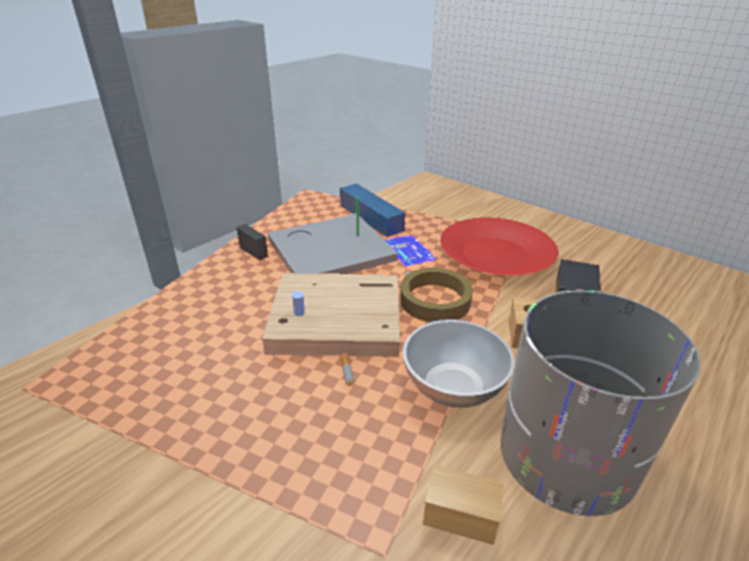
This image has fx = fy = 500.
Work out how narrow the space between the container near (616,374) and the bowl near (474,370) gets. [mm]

9

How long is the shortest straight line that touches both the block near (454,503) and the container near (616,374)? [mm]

31

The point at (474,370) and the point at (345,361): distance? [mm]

147

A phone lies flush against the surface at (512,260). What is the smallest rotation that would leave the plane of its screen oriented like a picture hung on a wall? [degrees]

90

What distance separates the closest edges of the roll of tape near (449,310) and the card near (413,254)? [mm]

46

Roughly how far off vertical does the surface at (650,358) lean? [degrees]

0

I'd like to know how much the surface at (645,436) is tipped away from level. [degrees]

89

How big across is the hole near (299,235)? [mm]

39

